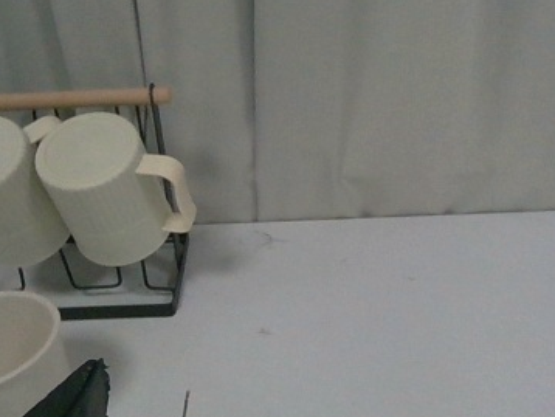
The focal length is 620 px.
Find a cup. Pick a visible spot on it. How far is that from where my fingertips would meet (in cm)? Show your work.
Where the fingertips would meet: at (332, 363), depth ~ 10.0 cm
Cup: at (95, 169), depth ~ 42.5 cm
Ahead = object depth - fingertip depth = 42.5 - 10.0 = 32.5 cm
Right of the fingertips ~ -13.8 cm
Down from the fingertips ~ -6.0 cm
Distance = sqrt(ahead**2 + right**2 + down**2) = sqrt(32.5**2 + (-13.8)**2 + (-6.0)**2) = 35.8 cm
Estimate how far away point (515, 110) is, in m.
0.574
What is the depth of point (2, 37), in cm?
50.9
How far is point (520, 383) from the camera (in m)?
0.444
